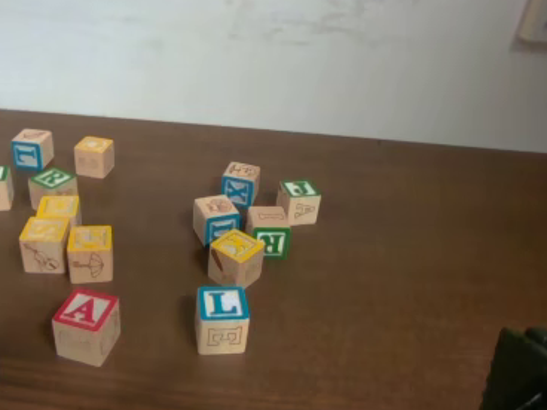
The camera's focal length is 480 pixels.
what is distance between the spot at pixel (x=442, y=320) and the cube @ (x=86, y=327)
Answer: Approx. 0.250 m.
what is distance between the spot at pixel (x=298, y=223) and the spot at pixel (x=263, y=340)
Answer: Approx. 0.147 m.
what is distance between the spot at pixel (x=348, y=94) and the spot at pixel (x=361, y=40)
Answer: Approx. 0.068 m.
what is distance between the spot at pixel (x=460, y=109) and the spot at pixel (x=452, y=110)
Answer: Approx. 0.010 m.
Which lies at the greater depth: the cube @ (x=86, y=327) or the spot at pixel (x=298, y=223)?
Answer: The spot at pixel (x=298, y=223).
